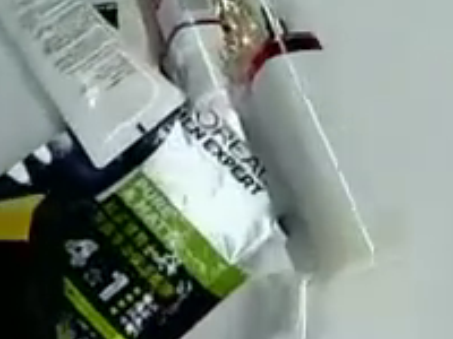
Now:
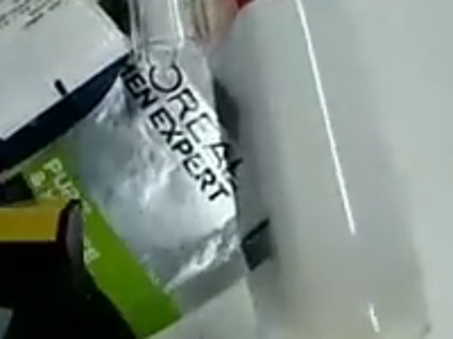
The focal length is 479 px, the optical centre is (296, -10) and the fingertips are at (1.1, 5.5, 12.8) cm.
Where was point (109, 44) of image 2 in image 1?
[171, 98]
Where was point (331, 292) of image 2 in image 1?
[341, 238]
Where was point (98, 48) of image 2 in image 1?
[163, 101]
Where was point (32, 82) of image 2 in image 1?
[119, 127]
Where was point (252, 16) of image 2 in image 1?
[269, 71]
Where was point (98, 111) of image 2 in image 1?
[166, 144]
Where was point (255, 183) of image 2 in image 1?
[278, 181]
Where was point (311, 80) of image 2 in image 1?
[308, 106]
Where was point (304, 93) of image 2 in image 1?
[306, 114]
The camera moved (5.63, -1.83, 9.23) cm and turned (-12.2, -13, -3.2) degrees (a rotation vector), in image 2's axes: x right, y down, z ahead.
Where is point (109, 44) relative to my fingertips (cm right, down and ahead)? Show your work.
Same point in image 1: (171, 98)
Lens distortion: significant, but it mostly cancels in the depth
Corrected for the turn = (171, 98) rotated by (12.2, 13, 3.2) degrees = (282, -12)
Disparity in x = 282 - 109 = 173 px
Pixels from centre = 282 - 296 = -14 px
Depth = (focal length · move right - pixels from centre · move ahead) / disparity = (479 · 5.63 - (-14) · 9.23) / 173 = (2696.77 - (-129.22)) / 173 = 2825.99 / 173 = 16.3 cm
Right of the camera ≈ -6.8 cm
Down from the camera ≈ 2.0 cm
From the fingertips = (right, down, depth) - fingertips = (-6.8, 2.0, 16.3) - (1.1, 5.5, 12.8) = (-7.9, -3.5, 3.5) cm
If I closed now, would that point be between the fingertips? no
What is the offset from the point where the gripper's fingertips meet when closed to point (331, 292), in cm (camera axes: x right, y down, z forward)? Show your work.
Same point in image 1: (341, 238)
Lens distortion: significant, but it mostly cancels in the depth
Corrected for the turn = (341, 238) rotated by (12.2, 13, 3.2) degrees = (436, 132)
Disparity in y = 132 - 292 = -160 px
Pixels from centre = 132 - (-10) = 142 px
Depth = (focal length · move down - pixels from centre · move ahead) / disparity = (479 · (-1.83) - 142 · 9.23) / (-160) = (-876.57 - 1310.66) / (-160) = -2187.23 / (-160) = 13.7 cm
Right of the camera ≈ 1.2 cm
Down from the camera ≈ 10.2 cm
From the fingertips = (right, down, depth) - fingertips = (1.2, 10.2, 13.7) - (1.1, 5.5, 12.8) = (0.1, 4.7, 0.9) cm
If I closed now, would that point be between the fingertips? no
